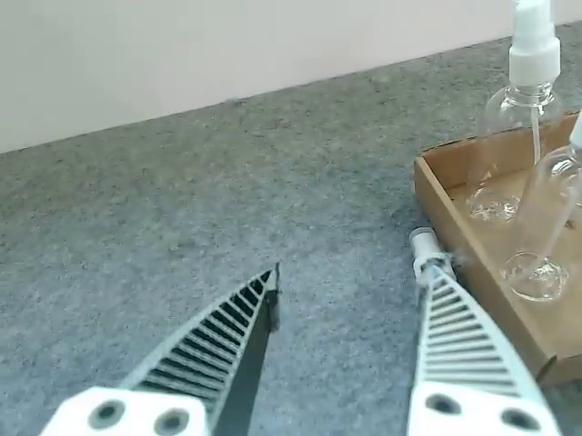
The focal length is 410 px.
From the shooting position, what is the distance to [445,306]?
0.341 ft

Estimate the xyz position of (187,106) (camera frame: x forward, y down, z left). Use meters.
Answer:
(0.453, -0.122, 0.113)

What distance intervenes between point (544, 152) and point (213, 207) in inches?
9.45

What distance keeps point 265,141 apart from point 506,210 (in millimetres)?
215

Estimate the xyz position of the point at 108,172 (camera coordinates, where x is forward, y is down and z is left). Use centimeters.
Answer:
(40.3, -4.4, 17.8)

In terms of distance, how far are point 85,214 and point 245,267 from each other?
0.169m

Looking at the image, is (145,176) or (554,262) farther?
(145,176)

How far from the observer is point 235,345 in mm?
99

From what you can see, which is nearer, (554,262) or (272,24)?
(554,262)

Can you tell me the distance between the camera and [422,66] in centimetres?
42.9

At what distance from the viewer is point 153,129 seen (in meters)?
0.440

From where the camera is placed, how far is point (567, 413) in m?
0.204

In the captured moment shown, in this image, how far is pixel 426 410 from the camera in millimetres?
72

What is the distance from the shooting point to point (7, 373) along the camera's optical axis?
0.275m

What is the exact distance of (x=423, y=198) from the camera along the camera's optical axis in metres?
0.292

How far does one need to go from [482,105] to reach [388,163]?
0.360 feet

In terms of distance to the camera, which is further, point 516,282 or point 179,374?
point 516,282

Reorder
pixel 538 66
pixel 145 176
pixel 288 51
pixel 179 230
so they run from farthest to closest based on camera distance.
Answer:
1. pixel 288 51
2. pixel 145 176
3. pixel 179 230
4. pixel 538 66

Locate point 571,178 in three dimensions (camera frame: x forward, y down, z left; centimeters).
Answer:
(18.5, -1.8, -12.6)

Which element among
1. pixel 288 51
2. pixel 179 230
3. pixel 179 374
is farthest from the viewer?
pixel 288 51

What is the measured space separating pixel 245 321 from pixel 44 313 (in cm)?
26.2

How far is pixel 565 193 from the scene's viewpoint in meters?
0.191

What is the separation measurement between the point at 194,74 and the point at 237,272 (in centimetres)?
24.0
